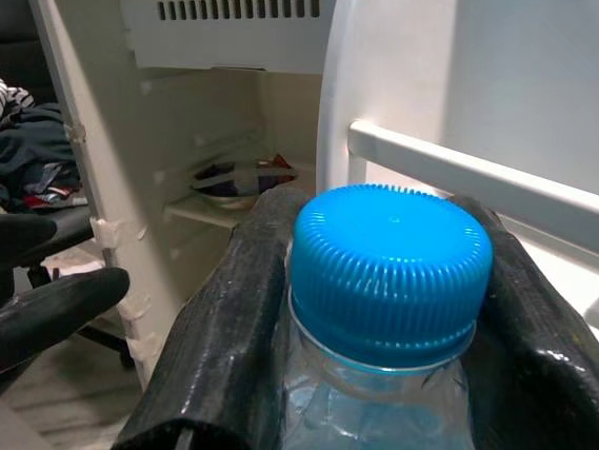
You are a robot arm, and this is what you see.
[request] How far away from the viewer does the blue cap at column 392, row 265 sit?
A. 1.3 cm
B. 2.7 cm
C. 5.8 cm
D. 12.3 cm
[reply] C
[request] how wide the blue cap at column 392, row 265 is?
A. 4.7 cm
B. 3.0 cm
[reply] B
